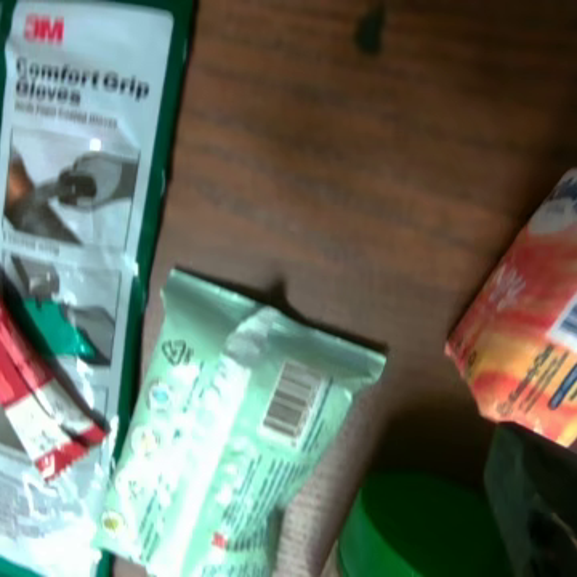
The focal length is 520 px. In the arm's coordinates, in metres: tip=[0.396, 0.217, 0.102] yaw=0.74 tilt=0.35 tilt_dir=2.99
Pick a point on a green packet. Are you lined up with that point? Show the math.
Green packet: pixel (255, 379)
Spot straight below the gripper: (274, 344)
Gap right in the picture ~ -0.006 m
Gap up in the picture ~ -0.011 m
Picture right, in the arm's axes = (cos(yaw), sin(yaw)) = (cos(0.74), sin(0.74)) = (0.738, 0.674)
Picture up, in the arm's axes = (-sin(yaw), cos(yaw)) = (-0.674, 0.738)
Move = gap right * picture right + gap up * picture up = -0.006 * (0.738, 0.674) + (-0.011) * (-0.674, 0.738) = (0.003, -0.012) m
Target = tip + move = (0.396, 0.217) + (0.003, -0.012) = (0.399, 0.205) m
Distance to move = sqrt(0.003**2 + (-0.012)**2) = 0.012 m
Lined up (within 0.02 m)? 0.012 < 0.02, so yes
